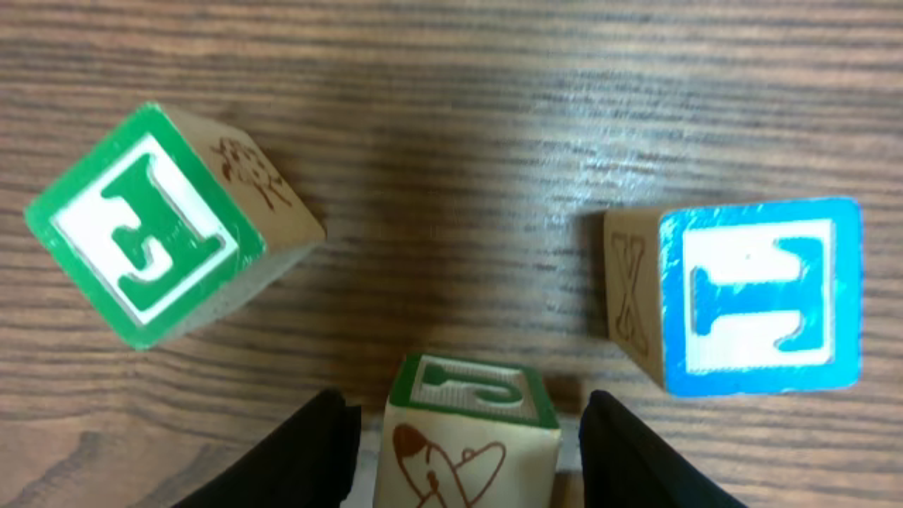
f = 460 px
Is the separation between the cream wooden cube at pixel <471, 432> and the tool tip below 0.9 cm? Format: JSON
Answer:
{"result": false}
